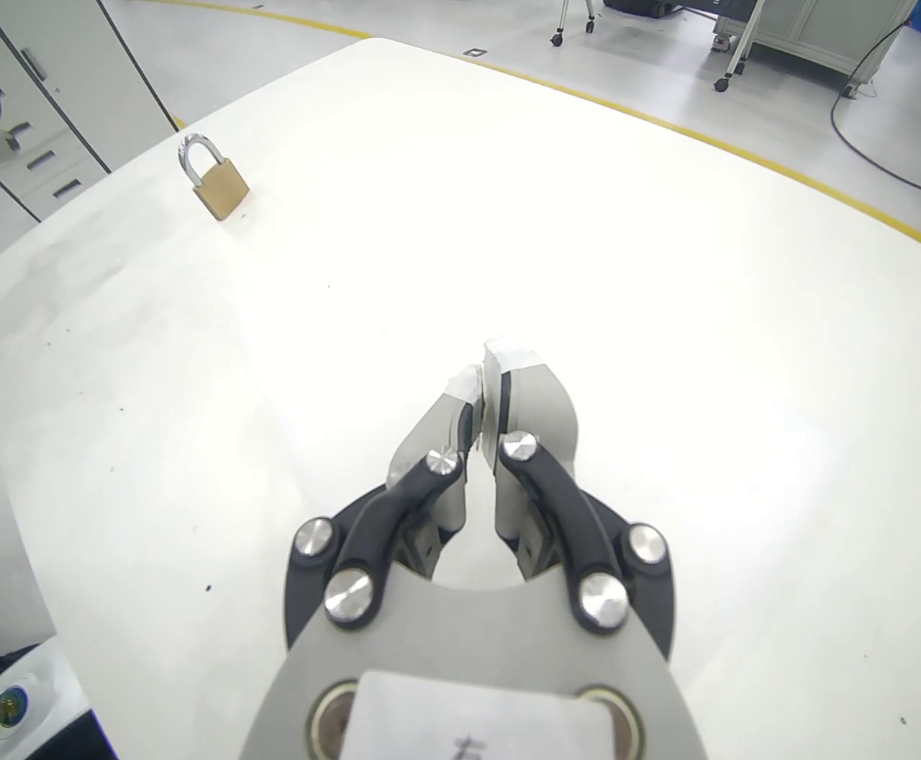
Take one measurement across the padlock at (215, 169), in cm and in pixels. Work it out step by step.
Physical size ≈ 4.1 cm
Endpoints: (192, 187), (230, 159)
Size in the image = √((230 − 192)² + (187 − 159)²) = 47 px
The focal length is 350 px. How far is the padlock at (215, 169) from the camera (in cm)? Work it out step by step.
Depth = focal length × physical size ÷ size in the image = 350 × 4.1 ÷ 47 = 30.5 cm
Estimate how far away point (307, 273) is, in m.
0.26
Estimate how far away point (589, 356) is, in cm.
21.6
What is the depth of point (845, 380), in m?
0.20
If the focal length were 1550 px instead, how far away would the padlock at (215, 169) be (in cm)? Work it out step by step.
Depth = focal length × physical size ÷ size in the image = 1550 × 4.1 ÷ 47 = 135.2 cm
